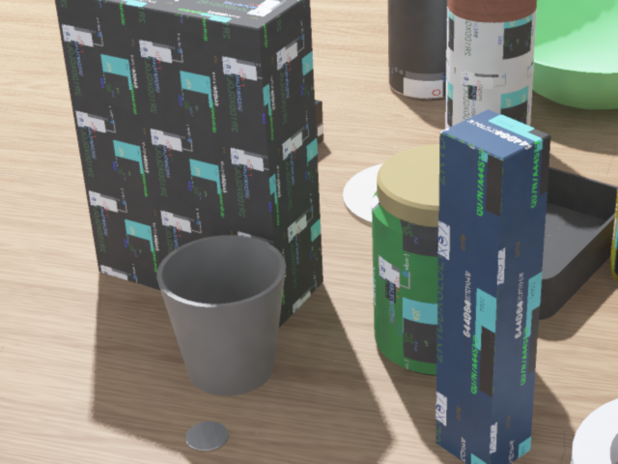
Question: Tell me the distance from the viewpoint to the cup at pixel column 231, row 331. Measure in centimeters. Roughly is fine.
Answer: 73

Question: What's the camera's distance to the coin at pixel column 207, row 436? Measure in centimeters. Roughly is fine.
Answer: 73

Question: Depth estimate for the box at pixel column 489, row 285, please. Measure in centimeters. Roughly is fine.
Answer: 62

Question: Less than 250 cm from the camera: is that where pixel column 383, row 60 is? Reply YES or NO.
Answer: YES

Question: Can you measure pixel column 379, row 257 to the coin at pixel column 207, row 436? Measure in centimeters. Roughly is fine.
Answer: 15

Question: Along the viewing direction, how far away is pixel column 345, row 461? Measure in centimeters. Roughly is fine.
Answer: 71

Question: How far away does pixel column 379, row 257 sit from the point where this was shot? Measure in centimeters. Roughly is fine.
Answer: 75

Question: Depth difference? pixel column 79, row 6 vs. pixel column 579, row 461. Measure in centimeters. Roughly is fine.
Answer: 11

